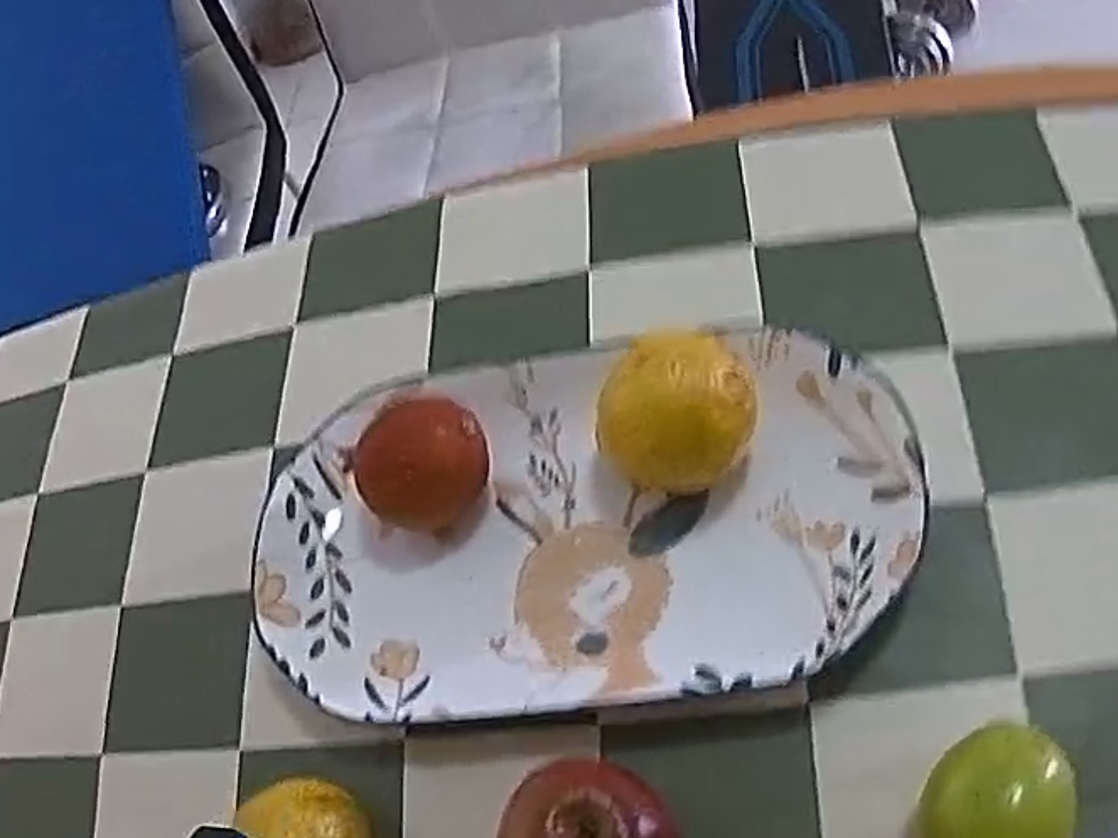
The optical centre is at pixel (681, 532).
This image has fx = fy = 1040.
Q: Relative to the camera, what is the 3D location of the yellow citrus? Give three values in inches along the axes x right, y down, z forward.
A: (0.1, -1.9, 15.0)
